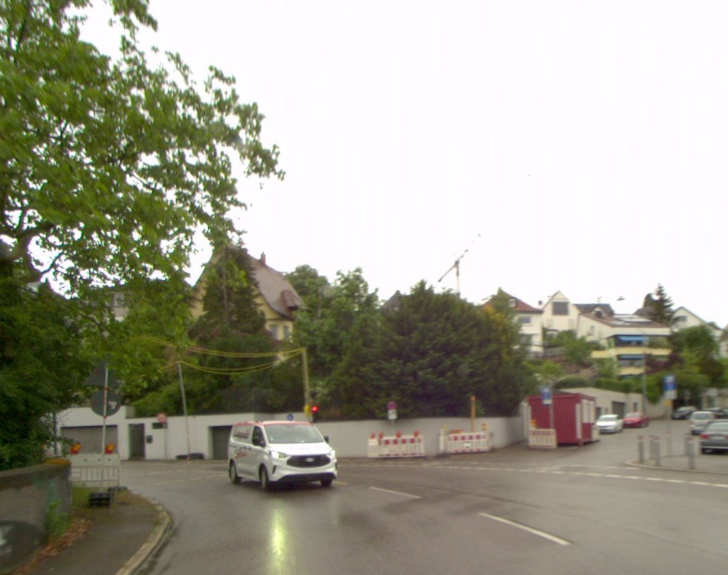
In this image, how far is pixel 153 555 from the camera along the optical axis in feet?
26.4

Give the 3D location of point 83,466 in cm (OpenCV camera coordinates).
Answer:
(-793, 516, 1665)

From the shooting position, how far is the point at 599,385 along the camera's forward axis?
52.9 meters

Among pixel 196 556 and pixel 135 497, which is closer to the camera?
pixel 196 556

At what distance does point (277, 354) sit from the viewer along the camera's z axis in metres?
39.3

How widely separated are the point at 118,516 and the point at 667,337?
78.5 metres

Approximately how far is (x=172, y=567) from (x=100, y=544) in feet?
6.11

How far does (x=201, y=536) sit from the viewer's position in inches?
376

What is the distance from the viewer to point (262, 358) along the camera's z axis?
124ft

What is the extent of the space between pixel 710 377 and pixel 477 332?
59.6m

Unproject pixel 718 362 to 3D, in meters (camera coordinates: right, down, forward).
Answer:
(49.42, 9.54, 73.25)

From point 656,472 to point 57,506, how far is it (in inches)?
560

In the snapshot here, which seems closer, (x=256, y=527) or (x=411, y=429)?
(x=256, y=527)

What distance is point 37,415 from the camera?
12.7 metres

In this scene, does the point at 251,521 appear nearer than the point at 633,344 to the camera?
Yes

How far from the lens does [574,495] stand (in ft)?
37.1

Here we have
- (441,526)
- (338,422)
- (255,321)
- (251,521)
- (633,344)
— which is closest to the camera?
(441,526)

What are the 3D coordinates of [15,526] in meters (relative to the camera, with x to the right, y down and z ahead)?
(-4.02, 2.78, 6.71)

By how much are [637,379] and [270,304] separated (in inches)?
1582

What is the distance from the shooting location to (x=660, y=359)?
68227 millimetres

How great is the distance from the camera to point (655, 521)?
795cm

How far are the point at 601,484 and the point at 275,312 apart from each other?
38.9 meters

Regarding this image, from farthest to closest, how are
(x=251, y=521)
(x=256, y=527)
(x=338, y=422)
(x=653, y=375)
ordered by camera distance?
(x=653, y=375) > (x=338, y=422) > (x=251, y=521) > (x=256, y=527)
